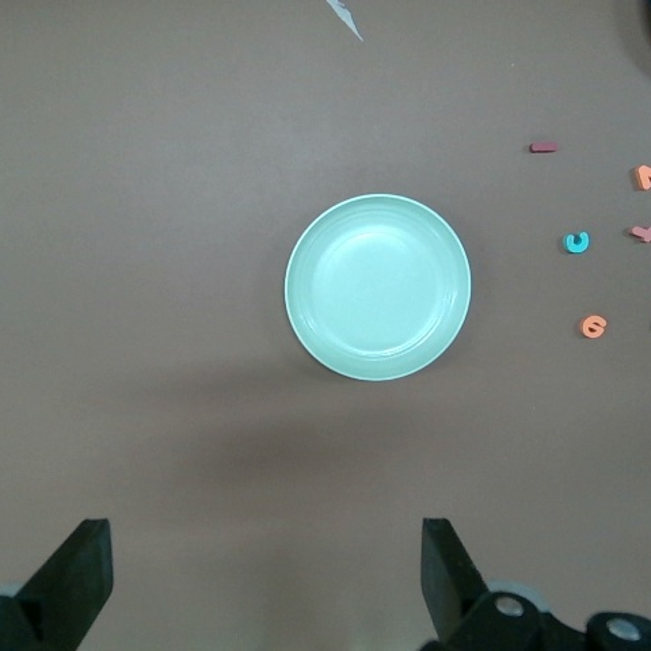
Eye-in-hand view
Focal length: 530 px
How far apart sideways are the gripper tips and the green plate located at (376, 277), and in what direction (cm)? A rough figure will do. 9 centimetres to the right
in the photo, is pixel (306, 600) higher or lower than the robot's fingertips lower
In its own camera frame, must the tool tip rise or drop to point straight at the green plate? up
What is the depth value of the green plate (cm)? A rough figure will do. 57 centimetres
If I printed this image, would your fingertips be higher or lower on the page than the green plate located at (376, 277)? lower
